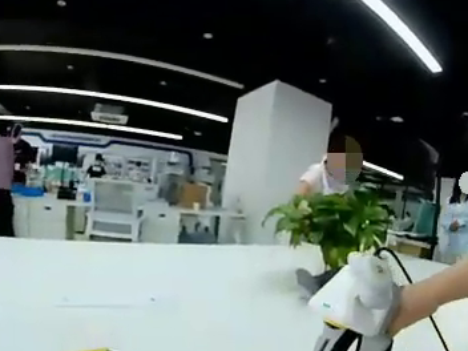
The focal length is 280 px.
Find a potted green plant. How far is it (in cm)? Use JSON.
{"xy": [349, 222], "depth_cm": 74.4}
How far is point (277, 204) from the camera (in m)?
3.024
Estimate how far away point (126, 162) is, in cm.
424.3
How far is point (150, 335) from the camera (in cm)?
41.7
